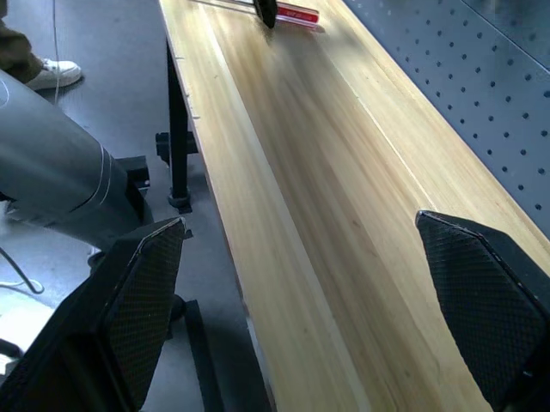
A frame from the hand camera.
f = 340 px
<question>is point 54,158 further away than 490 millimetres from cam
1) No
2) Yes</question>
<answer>1) No</answer>
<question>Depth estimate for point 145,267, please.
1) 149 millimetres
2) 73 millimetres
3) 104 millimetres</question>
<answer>2) 73 millimetres</answer>
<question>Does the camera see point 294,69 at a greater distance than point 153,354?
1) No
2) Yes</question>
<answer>2) Yes</answer>
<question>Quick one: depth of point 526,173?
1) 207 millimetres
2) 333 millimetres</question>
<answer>2) 333 millimetres</answer>
